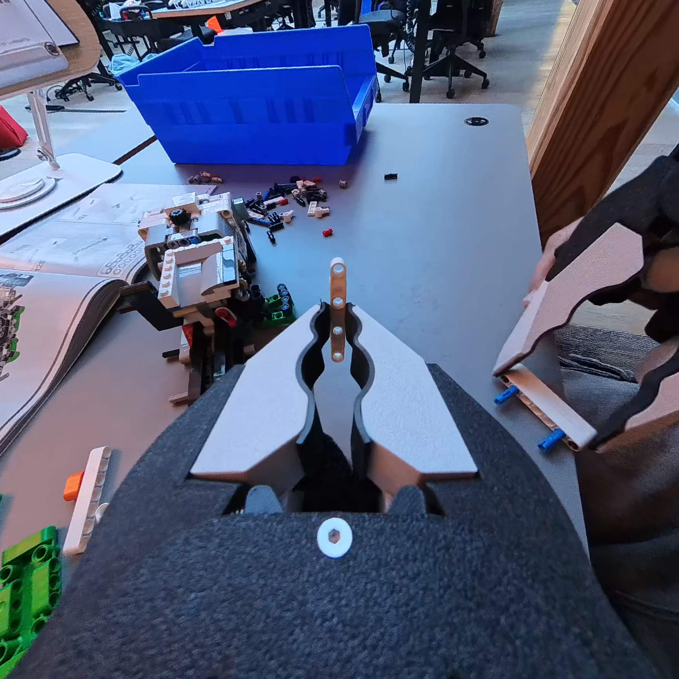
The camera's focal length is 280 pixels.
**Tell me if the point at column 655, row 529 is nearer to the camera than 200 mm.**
Nope

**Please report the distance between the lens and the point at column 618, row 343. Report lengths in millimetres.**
1009 mm

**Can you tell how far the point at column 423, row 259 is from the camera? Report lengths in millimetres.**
266 mm

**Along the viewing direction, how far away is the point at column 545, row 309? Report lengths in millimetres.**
165 mm

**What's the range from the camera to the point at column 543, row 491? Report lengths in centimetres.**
6.1 cm

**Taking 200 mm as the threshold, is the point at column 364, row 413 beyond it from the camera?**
Nope

